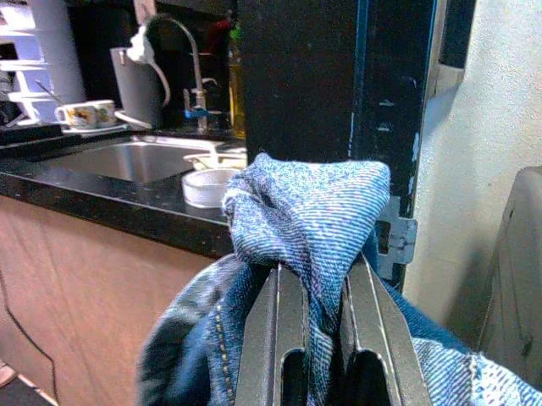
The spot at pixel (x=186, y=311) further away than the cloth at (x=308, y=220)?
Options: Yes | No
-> Yes
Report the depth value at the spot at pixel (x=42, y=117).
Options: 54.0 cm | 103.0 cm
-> 103.0 cm
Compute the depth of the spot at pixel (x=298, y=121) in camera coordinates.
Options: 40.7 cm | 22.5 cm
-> 22.5 cm
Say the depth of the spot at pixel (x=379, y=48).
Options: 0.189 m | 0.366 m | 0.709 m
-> 0.189 m
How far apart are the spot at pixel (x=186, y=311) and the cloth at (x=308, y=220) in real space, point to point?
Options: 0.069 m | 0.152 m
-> 0.069 m
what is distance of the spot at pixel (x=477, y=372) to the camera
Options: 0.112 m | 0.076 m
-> 0.076 m
